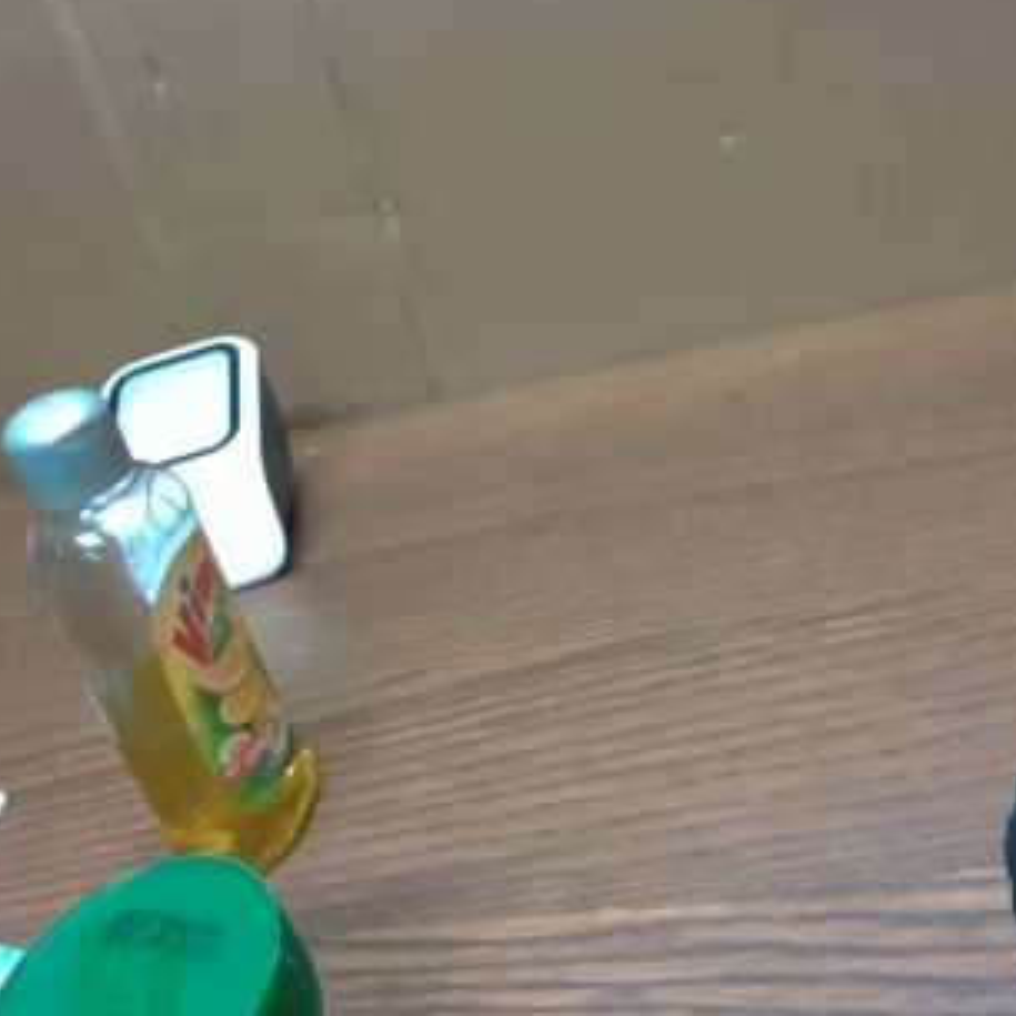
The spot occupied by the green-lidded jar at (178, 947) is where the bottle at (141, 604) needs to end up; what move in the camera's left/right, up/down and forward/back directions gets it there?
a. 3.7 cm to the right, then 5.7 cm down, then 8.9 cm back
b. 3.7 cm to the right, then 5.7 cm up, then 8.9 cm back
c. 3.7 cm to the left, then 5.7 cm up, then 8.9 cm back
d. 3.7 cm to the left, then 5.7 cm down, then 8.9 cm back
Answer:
a. 3.7 cm to the right, then 5.7 cm down, then 8.9 cm back
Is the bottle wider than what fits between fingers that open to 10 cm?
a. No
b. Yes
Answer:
a. No
